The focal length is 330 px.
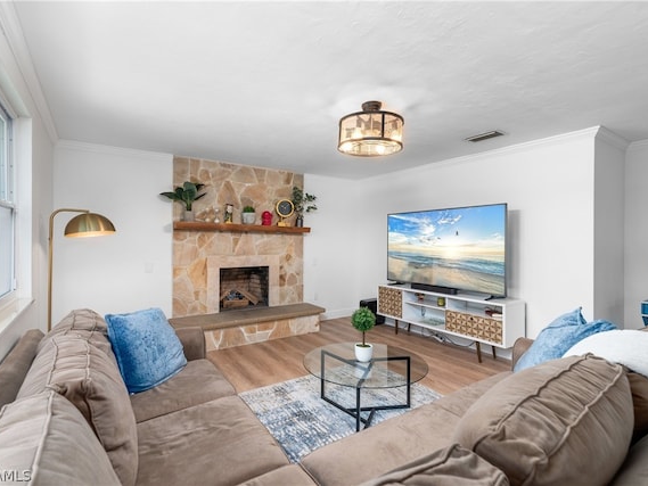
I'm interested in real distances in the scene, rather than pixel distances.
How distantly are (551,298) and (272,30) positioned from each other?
3.63 meters

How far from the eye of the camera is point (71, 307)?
3.63m

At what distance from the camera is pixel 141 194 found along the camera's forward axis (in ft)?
13.2

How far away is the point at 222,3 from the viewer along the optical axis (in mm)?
1540

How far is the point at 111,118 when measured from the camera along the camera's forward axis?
9.66 ft

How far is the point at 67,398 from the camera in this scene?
1.02m

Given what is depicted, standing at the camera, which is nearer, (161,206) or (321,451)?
(321,451)

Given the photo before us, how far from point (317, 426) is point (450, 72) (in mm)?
2536

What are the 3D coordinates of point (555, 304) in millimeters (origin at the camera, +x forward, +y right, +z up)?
(3539, 2387, -636)

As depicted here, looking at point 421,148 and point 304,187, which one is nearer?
point 421,148

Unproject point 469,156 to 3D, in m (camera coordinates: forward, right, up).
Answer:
(4.21, 1.80, 1.07)

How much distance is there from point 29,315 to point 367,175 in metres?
4.57

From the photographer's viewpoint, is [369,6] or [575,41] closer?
[369,6]

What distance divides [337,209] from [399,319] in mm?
2095

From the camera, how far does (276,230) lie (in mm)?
4899

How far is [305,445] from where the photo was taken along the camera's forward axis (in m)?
2.13

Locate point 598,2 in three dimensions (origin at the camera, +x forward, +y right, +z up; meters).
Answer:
(1.57, 1.25, 1.10)

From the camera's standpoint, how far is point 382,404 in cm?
266

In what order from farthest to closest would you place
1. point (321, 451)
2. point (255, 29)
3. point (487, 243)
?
point (487, 243) > point (255, 29) > point (321, 451)

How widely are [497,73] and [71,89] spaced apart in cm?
295

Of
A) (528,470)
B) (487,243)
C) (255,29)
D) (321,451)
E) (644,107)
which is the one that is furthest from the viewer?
(487,243)

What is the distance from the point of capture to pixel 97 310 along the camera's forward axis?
3.78 meters

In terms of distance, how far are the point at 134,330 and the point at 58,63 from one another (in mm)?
1714
